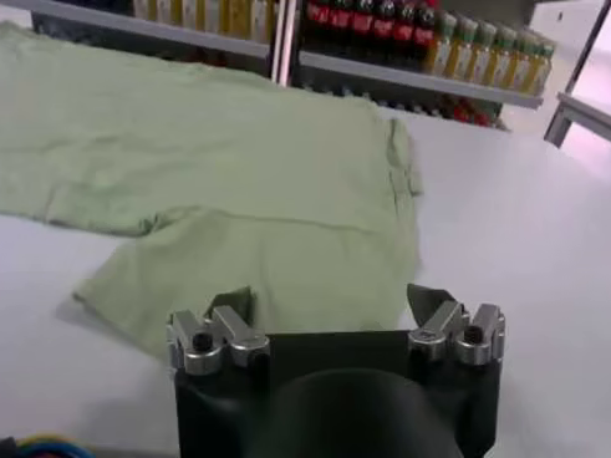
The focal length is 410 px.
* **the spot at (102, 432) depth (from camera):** 17.3 cm
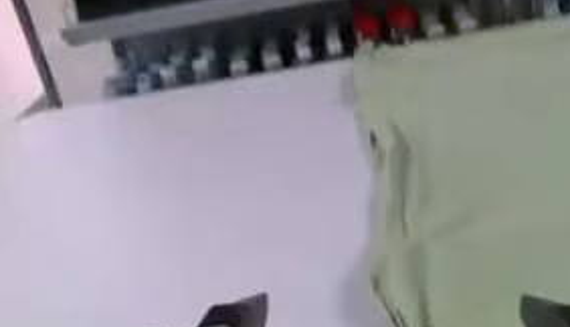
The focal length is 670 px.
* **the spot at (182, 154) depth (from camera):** 50.2 cm
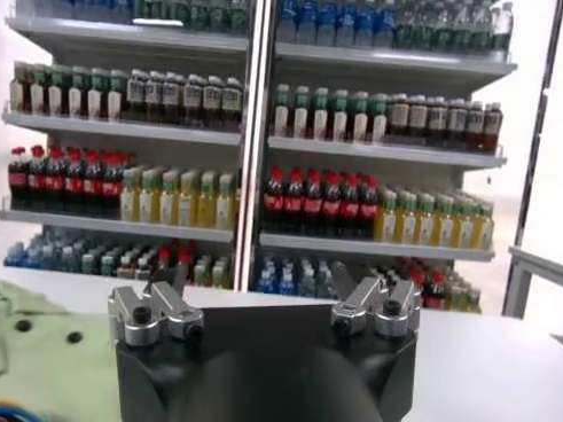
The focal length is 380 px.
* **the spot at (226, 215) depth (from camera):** 143.3 cm
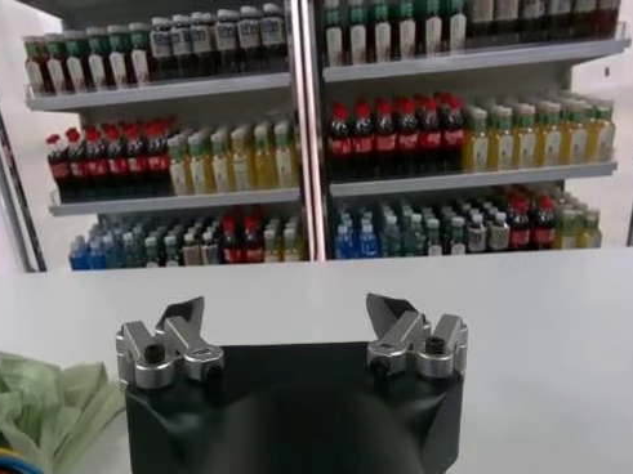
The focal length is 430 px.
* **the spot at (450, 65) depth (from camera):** 131.1 cm
